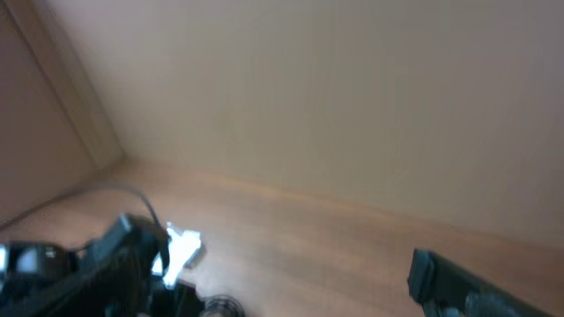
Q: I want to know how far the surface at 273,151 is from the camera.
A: about 28.4 inches
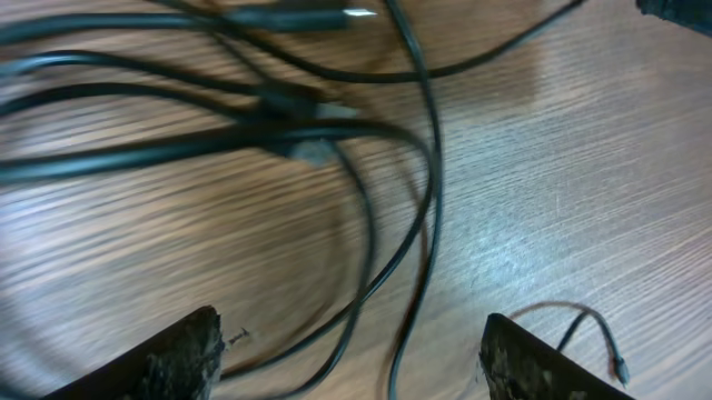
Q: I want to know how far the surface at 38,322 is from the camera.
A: about 4.3 inches
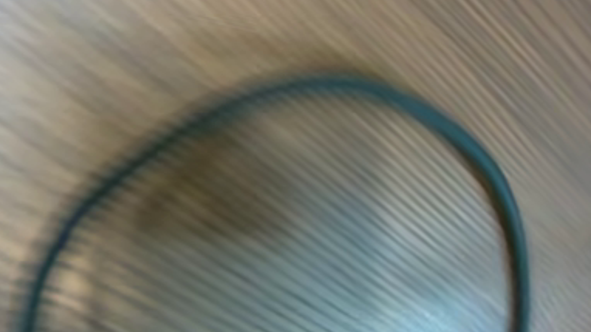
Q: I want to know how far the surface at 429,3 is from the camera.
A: about 4.8 inches
